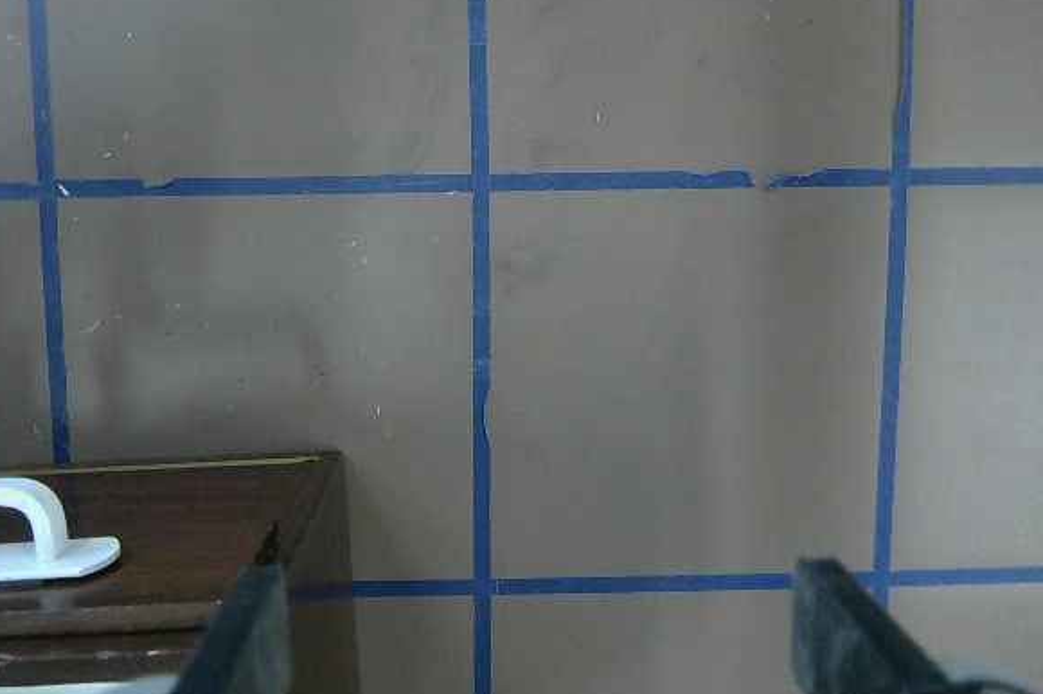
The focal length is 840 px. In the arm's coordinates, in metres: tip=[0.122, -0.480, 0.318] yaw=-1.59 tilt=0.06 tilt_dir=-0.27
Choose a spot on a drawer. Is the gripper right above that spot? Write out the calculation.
Drawer: pixel (126, 563)
Going straight down, the gripper lands at: (488, 355)
Gap right in the picture ≈ -0.160 m
Gap up in the picture ≈ -0.069 m
Picture right, in the arm's axes = (cos(yaw), sin(yaw)) = (cos(-1.59), sin(-1.59)) = (-0.019, -1.000)
Picture up, in the arm's axes = (-sin(yaw), cos(yaw)) = (1.000, -0.019)
Move = gap right × picture right + gap up × picture up = -0.160 × (-0.019, -1.000) + (-0.069) × (1.000, -0.019) = (-0.066, 0.161) m
New position = tip + move = (0.122, -0.480) + (-0.066, 0.161) = (0.056, -0.319) m
Length of the move = √((-0.066)² + 0.161²) = 0.174 m
Lined up (within 0.02 m)? 0.174 ≥ 0.02, so no
